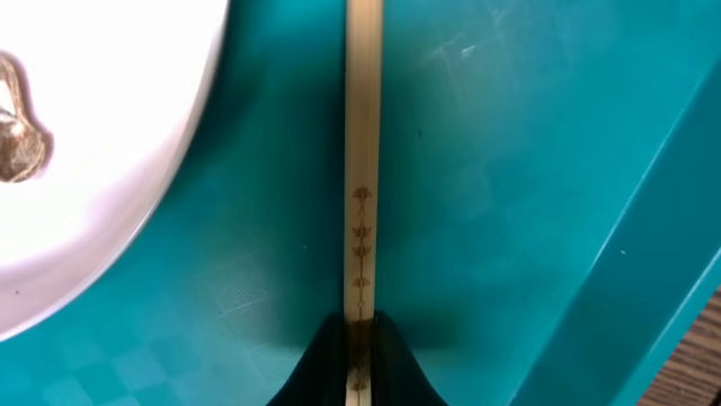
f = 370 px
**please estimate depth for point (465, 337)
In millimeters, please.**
99 millimeters.

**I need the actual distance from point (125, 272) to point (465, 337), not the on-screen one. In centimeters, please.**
I get 9.3 centimeters.

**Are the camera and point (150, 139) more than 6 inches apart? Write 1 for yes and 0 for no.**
0

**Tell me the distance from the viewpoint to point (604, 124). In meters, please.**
Depth: 0.086 meters.

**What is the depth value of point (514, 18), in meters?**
0.081 meters.

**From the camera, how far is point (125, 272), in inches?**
Point (125, 272) sits about 3.8 inches away.

